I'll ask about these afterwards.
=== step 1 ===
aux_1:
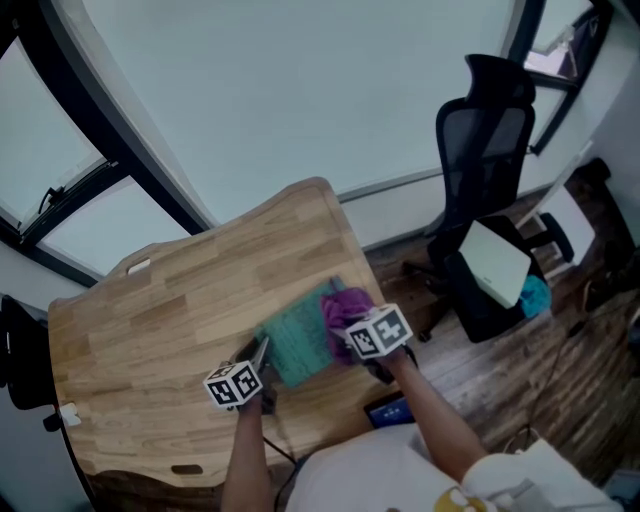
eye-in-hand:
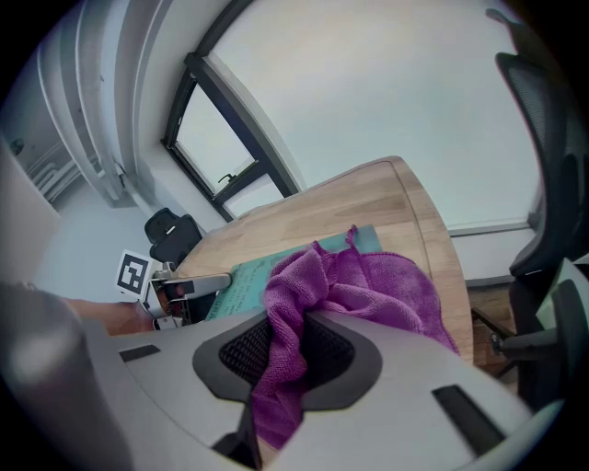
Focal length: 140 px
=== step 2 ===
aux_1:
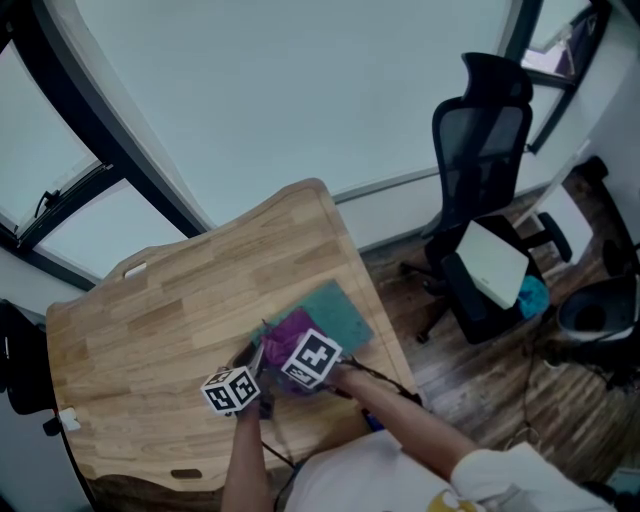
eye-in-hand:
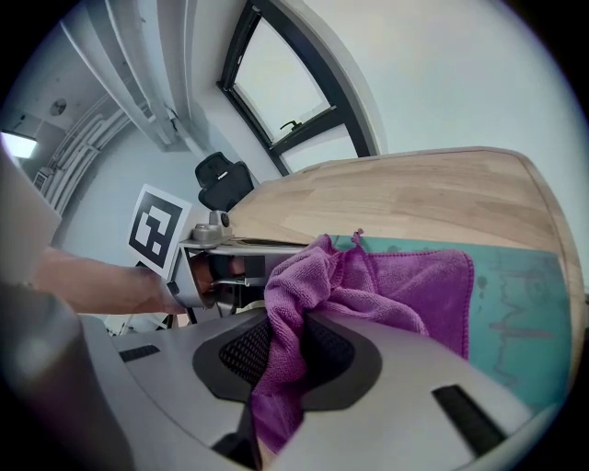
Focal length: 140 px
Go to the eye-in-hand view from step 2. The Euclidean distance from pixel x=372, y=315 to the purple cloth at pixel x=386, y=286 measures 2.7 cm.
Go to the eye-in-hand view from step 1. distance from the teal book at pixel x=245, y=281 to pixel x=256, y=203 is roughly 104.7 cm
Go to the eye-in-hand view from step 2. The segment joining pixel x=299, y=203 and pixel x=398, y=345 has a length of 35.8 cm.
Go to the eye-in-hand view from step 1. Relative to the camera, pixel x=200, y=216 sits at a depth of 124.7 cm.
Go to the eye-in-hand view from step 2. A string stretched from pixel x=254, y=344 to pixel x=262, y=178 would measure 140.0 cm.
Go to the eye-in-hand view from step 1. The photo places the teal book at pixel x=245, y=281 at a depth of 20.3 cm.
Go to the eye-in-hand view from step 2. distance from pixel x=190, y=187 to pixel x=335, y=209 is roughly 213.5 cm
